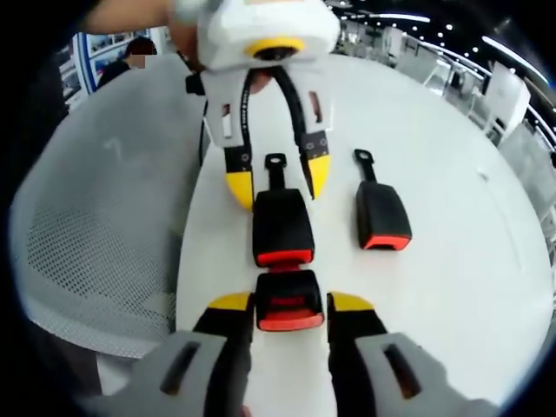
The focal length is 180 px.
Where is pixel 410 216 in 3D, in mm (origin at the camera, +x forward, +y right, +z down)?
(190, 156, 4)

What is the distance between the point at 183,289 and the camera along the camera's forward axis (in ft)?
0.49

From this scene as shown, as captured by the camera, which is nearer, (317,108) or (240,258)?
(317,108)

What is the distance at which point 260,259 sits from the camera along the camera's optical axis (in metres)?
0.14

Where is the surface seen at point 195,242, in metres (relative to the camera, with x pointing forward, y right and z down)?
(0.177, -0.094, 0.031)

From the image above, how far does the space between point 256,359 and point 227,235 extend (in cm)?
12.3

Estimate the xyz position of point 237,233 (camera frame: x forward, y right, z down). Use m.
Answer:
(0.183, -0.048, 0.020)

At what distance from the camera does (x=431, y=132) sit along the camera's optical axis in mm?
325

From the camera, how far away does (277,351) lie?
0.397ft

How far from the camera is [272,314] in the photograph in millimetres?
112

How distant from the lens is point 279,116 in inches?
12.61

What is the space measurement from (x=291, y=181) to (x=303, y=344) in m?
0.18

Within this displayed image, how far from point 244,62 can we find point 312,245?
142mm

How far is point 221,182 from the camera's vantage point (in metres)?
0.22

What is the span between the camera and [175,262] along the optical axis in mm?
186

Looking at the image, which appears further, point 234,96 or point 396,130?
point 396,130

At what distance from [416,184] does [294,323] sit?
24.8cm

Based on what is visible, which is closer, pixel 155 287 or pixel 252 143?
pixel 155 287

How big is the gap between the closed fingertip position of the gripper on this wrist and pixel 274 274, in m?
0.02

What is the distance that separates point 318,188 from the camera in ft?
0.56

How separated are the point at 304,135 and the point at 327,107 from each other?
3.1 cm

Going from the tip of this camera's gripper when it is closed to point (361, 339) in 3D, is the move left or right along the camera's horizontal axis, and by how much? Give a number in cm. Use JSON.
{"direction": "right", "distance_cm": 2.8}

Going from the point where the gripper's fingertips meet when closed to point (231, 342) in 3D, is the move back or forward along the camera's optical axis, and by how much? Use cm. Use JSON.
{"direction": "back", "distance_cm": 6.7}

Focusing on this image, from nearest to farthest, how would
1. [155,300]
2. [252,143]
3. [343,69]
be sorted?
[155,300] < [252,143] < [343,69]

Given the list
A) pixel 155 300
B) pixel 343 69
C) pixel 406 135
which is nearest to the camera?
pixel 155 300

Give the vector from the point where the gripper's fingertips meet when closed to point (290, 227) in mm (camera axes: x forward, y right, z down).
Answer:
(25, 1, -50)

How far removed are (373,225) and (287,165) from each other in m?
0.14
